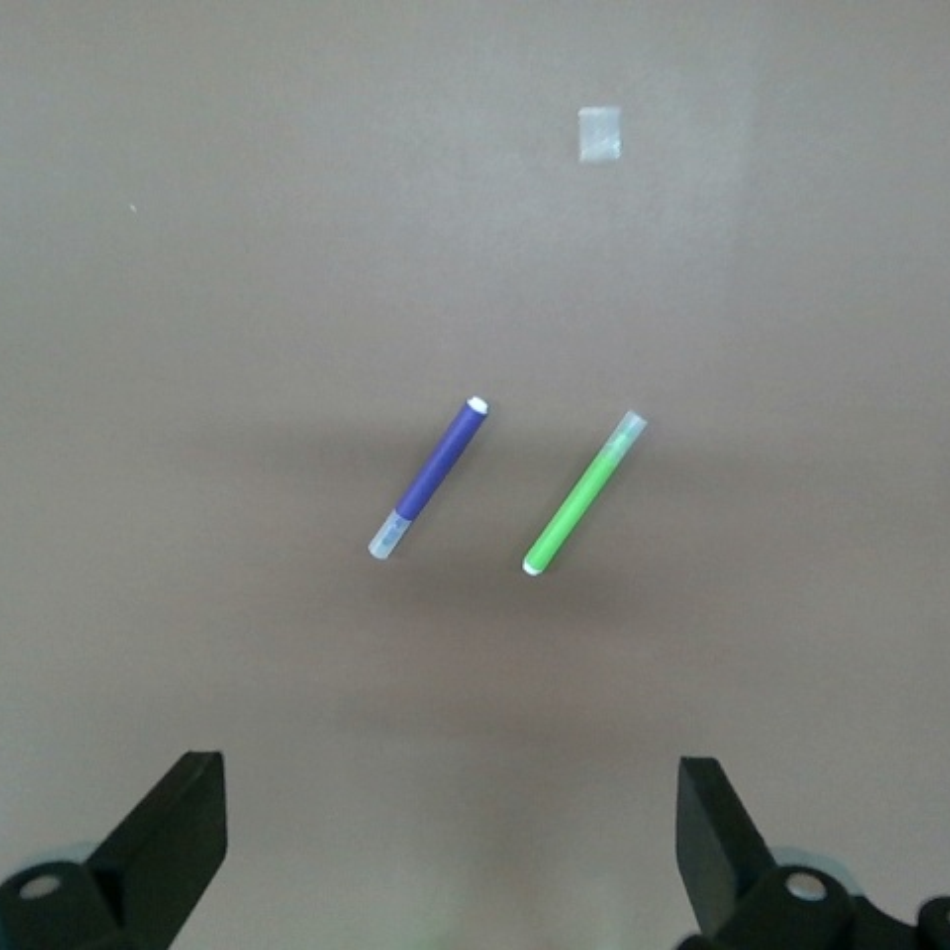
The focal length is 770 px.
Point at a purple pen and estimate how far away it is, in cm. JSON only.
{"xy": [468, 420], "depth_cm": 51.5}
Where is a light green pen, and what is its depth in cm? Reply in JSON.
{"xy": [630, 426], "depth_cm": 51.1}
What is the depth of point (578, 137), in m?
0.47
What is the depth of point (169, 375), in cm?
52.5
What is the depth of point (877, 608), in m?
0.54
